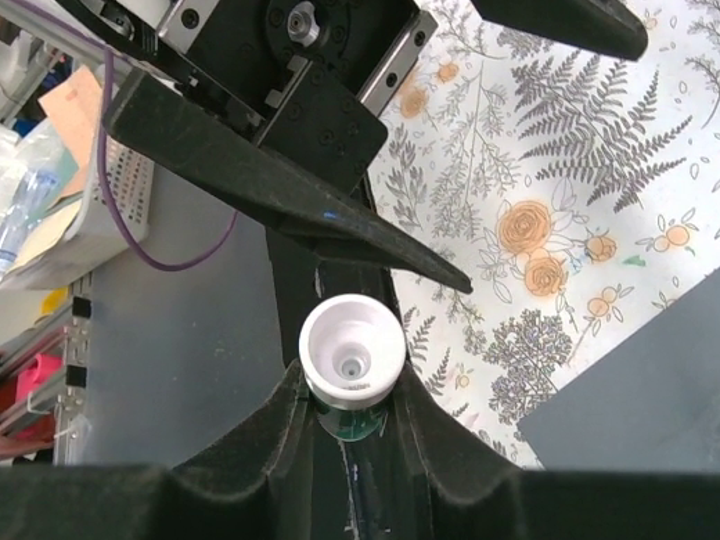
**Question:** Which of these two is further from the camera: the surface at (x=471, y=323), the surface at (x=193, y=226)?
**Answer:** The surface at (x=193, y=226).

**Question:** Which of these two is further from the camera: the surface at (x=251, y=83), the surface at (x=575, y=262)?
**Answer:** The surface at (x=575, y=262).

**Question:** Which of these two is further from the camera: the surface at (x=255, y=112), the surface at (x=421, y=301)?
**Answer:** The surface at (x=421, y=301).

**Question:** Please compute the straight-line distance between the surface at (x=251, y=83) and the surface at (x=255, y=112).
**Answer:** 1.0 cm.

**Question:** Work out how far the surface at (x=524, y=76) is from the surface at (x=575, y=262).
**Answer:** 16.2 cm.

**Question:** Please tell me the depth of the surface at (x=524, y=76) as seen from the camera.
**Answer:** 42.7 cm.

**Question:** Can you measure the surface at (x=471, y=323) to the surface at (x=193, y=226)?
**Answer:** 41.6 cm.

